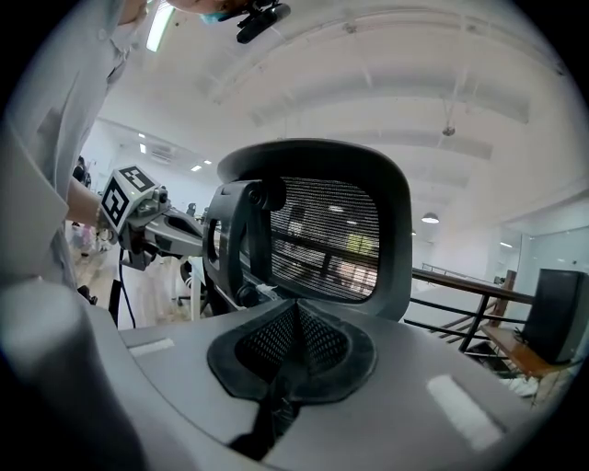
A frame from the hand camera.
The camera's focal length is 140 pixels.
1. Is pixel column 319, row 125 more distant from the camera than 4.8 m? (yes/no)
no
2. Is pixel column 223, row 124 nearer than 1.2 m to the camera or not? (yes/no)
no
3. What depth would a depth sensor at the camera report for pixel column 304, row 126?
2.69 m
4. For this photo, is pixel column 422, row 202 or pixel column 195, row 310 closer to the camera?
pixel column 195, row 310
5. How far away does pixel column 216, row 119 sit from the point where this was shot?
2.61 m
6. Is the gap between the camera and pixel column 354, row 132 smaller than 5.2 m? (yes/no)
yes
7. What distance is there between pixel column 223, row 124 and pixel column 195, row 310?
4.08 m
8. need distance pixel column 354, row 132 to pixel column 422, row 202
3.20 m
